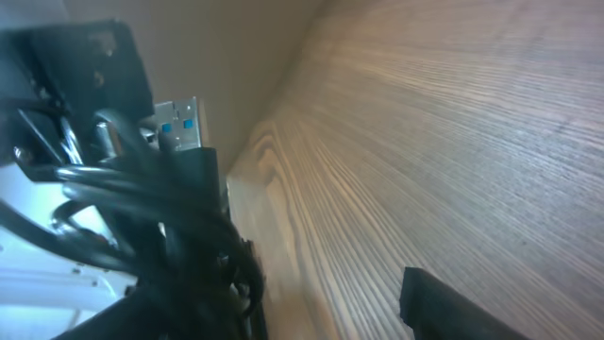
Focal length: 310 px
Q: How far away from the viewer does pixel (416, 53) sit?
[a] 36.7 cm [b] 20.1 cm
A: a
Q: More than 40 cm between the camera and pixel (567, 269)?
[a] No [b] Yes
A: a
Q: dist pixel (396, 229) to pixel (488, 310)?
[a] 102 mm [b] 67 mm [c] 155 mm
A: a
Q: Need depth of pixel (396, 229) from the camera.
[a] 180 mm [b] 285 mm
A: b
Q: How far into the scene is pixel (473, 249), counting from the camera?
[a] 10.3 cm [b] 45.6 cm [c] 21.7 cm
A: c
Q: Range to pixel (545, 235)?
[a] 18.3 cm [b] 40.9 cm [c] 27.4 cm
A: a
